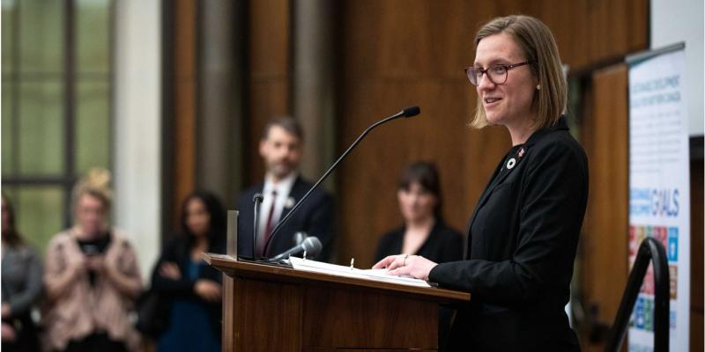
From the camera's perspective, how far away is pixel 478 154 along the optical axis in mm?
14281

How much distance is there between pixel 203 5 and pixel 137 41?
77 centimetres

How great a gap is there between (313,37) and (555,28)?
165 cm

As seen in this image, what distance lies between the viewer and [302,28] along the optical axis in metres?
14.0

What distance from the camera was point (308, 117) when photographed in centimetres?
1372

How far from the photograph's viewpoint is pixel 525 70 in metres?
5.19

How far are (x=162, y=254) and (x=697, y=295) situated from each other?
3.91m

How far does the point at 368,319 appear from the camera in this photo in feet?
15.6

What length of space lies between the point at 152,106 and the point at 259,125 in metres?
0.84

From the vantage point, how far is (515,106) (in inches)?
205

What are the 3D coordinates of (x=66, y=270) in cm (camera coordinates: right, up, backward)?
(-174, -58, -1245)

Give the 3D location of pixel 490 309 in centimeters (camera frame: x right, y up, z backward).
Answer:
(34, -33, -500)

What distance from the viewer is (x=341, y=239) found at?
14109 millimetres

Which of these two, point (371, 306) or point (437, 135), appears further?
point (437, 135)

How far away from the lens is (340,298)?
4.75 m

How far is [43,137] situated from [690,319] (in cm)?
672

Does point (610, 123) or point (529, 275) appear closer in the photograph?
point (529, 275)

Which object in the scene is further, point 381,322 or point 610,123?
point 610,123

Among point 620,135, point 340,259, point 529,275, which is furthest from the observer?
point 340,259

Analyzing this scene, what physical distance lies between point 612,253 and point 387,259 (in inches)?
266

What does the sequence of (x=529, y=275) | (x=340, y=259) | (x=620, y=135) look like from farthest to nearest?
(x=340, y=259) → (x=620, y=135) → (x=529, y=275)

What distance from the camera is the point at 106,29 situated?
1466 centimetres

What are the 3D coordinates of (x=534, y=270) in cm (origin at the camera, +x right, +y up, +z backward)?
(42, -22, -474)
